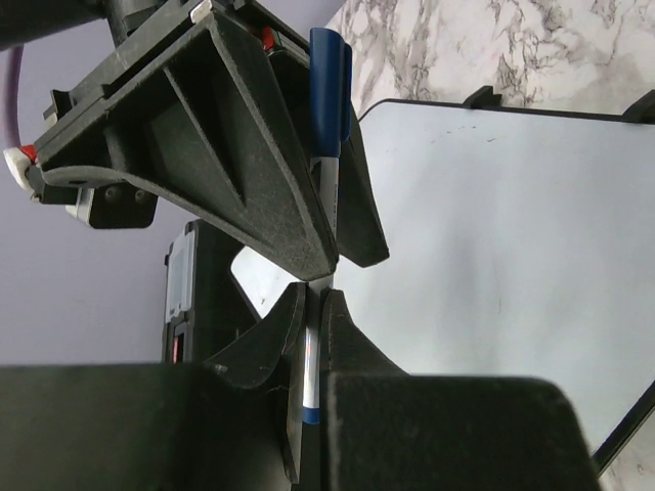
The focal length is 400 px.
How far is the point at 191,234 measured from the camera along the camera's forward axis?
20.94 inches

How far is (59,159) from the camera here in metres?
0.15

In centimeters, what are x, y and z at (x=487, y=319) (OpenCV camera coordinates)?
(9.9, 4.3, 25.0)

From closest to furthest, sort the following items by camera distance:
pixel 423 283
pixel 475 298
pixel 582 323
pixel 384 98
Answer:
pixel 582 323 → pixel 475 298 → pixel 423 283 → pixel 384 98

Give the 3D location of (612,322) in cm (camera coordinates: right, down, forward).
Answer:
(14.7, 3.8, 20.6)

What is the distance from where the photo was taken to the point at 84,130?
14.3 centimetres

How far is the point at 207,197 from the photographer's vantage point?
5.51 inches

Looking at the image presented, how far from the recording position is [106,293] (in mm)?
619

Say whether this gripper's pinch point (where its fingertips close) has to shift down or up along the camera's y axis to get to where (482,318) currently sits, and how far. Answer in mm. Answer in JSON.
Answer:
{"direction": "down", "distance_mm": 25}

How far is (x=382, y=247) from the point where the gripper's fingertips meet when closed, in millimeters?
37

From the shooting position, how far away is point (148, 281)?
656mm

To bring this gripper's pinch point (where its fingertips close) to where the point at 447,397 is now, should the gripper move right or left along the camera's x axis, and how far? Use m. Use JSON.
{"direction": "right", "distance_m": 0.016}

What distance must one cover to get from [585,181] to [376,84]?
390 millimetres

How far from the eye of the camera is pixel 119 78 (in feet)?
0.46

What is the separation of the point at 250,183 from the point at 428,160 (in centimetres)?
29.1

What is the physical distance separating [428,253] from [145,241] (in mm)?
520

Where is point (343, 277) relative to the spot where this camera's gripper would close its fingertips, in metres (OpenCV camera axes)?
(0.018, 0.006, 0.218)

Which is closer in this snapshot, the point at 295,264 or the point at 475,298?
the point at 295,264

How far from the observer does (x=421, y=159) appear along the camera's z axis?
39.3 centimetres

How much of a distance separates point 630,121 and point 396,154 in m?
0.20

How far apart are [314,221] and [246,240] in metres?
0.03

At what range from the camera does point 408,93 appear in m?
0.52

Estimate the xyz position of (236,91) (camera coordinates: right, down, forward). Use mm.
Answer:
(-30, -51, 128)

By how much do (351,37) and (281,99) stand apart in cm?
61.7

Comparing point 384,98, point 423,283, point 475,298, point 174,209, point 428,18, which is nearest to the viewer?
point 475,298

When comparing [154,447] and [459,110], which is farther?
[459,110]
